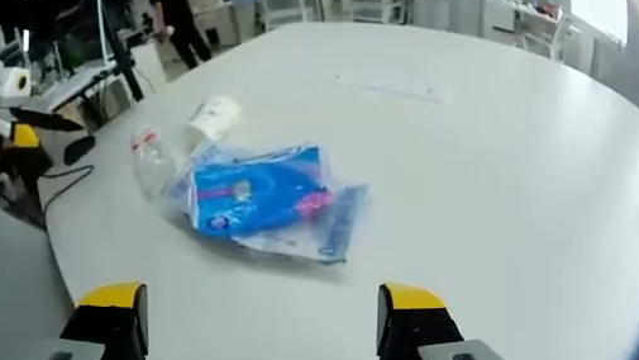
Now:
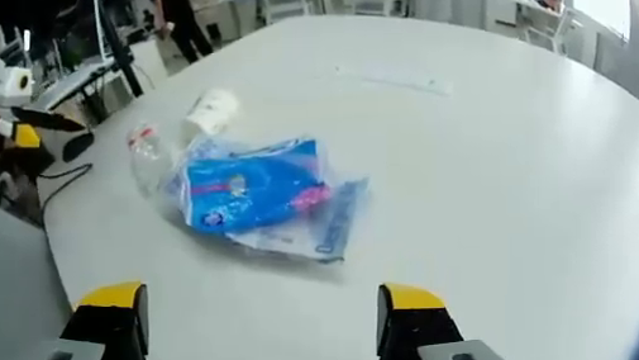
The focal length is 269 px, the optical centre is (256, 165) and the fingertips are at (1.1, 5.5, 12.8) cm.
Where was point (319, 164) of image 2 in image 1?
[322, 170]
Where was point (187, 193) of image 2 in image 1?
[194, 197]
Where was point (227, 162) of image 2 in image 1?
[231, 168]
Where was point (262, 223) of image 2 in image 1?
[266, 227]
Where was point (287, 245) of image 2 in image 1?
[291, 247]
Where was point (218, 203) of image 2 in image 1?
[223, 207]
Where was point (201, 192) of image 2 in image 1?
[207, 196]
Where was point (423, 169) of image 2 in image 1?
[421, 175]
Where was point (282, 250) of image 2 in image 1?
[287, 252]
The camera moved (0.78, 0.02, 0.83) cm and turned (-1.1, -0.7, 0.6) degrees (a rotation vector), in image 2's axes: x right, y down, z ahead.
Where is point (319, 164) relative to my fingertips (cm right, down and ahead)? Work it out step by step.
In image 1: (322, 170)
Lens distortion: small
Without the rotation = (322, 170) rotated by (1.1, 0.7, -0.6) degrees = (326, 164)
Disparity in x = 326 − 319 = 7 px, too small to triangulate
Estimated depth ≈ 25.4 cm
Right of the camera ≈ 6.1 cm
Down from the camera ≈ -0.1 cm
Offset = (right, down, depth) − fingertips = (6.1, -0.1, 25.4) − (1.1, 5.5, 12.8) = (5.0, -5.6, 12.6) cm
Would closing now pinch that exact spot? no
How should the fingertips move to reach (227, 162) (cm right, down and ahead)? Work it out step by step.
In image 1: (231, 168)
Lens distortion: small
Without the rotation = (231, 168) rotated by (1.1, 0.7, -0.6) degrees = (234, 163)
Disparity in x = 234 − 227 = 7 px, too small to triangulate
Estimated depth ≈ 26.4 cm
Right of the camera = (x − centre x) × depth ÷ focal length = (227 − 256) × 26.4 ÷ 269 = -2.8 cm
Down from the camera = (y − centre y) × depth ÷ focal length = (162 − 165) × 26.4 ÷ 269 = -0.3 cm
Offset = (right, down, depth) − fingertips = (-2.8, -0.3, 26.4) − (1.1, 5.5, 12.8) = (-3.9, -5.8, 13.6) cm
Would closing now pinch that exact spot? no
